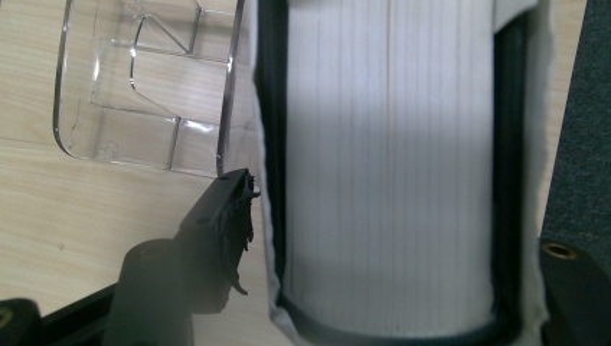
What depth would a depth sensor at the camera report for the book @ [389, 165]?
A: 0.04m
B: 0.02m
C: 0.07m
C
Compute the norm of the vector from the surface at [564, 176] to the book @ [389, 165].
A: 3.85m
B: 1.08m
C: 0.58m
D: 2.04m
B
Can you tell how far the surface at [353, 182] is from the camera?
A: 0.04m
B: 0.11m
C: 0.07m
C
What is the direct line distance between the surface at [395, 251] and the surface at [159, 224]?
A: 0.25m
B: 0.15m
A
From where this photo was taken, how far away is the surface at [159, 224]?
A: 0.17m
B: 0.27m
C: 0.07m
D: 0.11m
B
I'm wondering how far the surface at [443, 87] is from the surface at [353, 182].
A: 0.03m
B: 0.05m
A
